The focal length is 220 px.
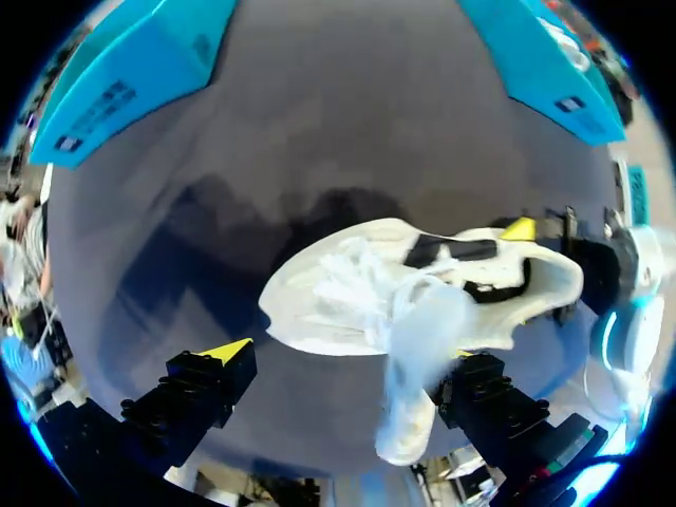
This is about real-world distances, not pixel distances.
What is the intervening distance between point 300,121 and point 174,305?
0.25m

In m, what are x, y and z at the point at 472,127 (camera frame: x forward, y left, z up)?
(0.197, -0.164, 0.158)

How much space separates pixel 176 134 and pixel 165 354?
0.28 meters

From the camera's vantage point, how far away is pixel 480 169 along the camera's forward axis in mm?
205

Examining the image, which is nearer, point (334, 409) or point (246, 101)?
point (246, 101)

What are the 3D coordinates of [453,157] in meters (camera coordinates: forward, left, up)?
(0.202, -0.129, 0.111)

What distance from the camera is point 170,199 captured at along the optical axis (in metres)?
0.19

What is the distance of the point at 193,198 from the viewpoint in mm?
195

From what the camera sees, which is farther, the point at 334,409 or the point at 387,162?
the point at 334,409

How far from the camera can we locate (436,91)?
188mm

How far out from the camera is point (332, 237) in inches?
7.48

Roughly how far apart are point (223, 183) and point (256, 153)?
4.4 centimetres

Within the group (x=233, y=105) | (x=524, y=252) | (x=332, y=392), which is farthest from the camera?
(x=332, y=392)

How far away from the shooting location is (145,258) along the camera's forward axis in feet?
0.66

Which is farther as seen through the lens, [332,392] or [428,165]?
[332,392]

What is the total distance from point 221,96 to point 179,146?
7.4cm

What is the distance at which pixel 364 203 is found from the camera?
20.6 cm

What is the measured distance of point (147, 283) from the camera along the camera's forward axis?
8.07 inches

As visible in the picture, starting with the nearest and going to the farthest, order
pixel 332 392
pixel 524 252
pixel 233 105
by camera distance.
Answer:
pixel 524 252 → pixel 233 105 → pixel 332 392

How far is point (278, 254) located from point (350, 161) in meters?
0.11

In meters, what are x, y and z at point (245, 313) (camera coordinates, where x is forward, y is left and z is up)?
(0.216, 0.095, -0.057)

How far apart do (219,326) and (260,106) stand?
9.60 inches

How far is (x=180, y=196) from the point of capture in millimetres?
194
